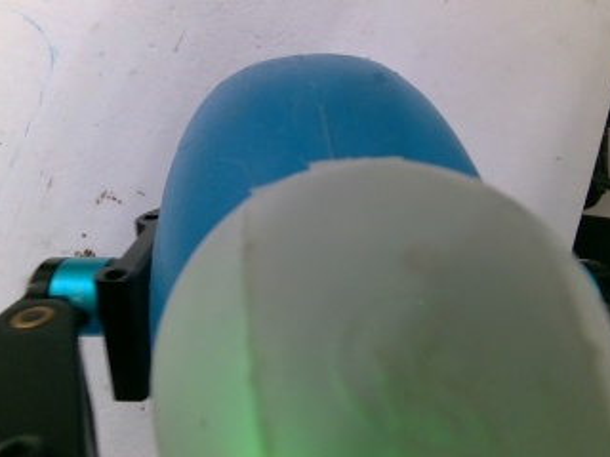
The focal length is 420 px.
Between point [121, 408] and point [454, 48], the lens is nearest to point [121, 408].
Along the camera's viewing axis, point [607, 210] is 893 millimetres out.
The z-distance from the camera to point [159, 143] is 222 millimetres.
From where the picture was taken, point [576, 172] is about 231 millimetres away.
